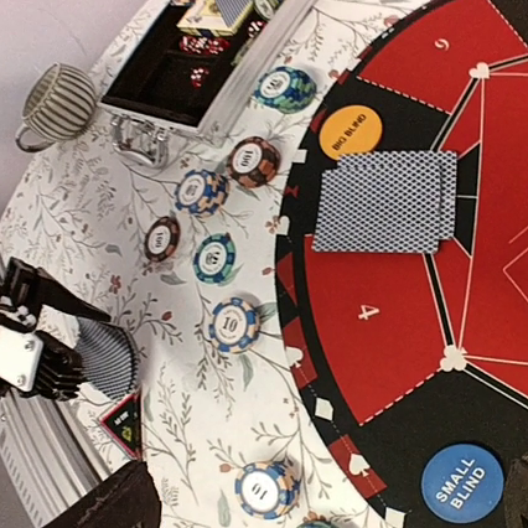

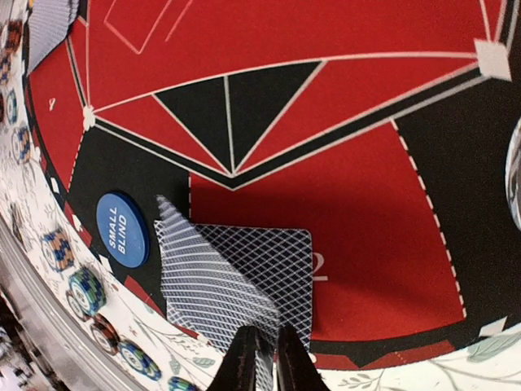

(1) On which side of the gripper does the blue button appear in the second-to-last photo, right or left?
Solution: Right.
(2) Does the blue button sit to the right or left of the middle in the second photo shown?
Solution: Left.
